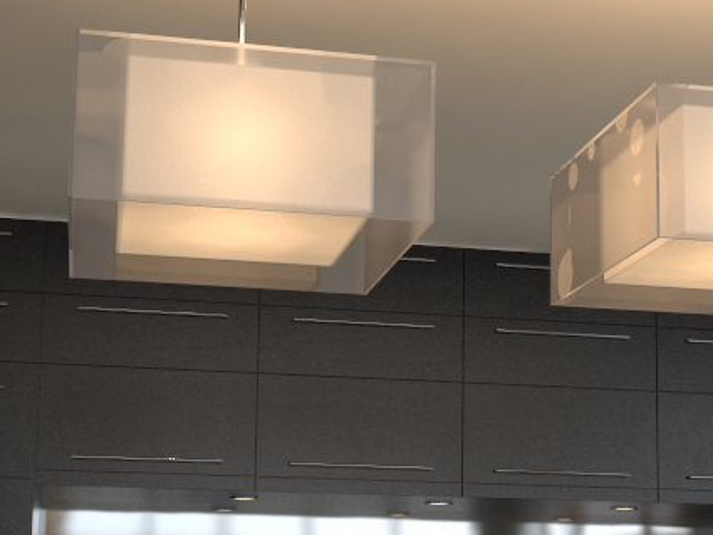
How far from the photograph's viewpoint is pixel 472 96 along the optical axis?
12.3 ft

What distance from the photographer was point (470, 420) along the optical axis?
201 inches

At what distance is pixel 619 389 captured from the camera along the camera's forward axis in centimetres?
524

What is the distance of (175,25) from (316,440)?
1.99 m

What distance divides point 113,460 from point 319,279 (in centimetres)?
229

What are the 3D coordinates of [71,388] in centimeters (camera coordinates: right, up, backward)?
(-94, -40, -488)

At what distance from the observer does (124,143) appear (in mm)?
2199

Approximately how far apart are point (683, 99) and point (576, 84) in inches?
50.8

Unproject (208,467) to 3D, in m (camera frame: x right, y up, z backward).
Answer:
(-0.49, -0.66, -4.90)

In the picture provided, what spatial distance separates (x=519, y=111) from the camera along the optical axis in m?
3.86

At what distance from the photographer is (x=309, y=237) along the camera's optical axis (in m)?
2.49

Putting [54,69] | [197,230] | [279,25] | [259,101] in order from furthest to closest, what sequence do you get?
[54,69], [279,25], [197,230], [259,101]

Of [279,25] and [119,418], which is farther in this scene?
[119,418]

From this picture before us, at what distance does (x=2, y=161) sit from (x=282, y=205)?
236cm

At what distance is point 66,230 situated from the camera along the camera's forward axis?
4.99 metres

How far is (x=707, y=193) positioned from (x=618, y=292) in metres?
0.54

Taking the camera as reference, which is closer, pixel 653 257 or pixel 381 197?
pixel 381 197

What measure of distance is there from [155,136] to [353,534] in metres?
3.64

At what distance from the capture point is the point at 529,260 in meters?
5.27

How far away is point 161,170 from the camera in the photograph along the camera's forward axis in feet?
7.22

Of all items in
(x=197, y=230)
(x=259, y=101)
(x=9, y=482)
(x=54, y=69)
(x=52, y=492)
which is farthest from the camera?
(x=52, y=492)

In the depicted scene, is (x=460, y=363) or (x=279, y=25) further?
(x=460, y=363)

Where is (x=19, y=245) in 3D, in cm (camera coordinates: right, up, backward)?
(-111, 7, -495)
